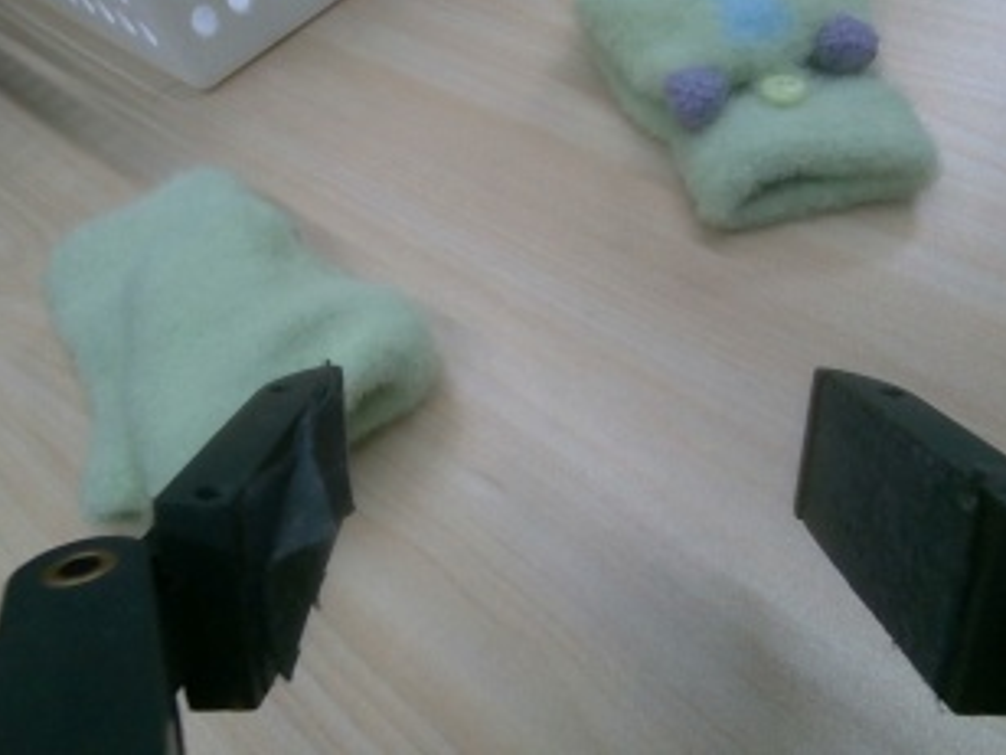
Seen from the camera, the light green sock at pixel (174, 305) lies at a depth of 16.8 cm.
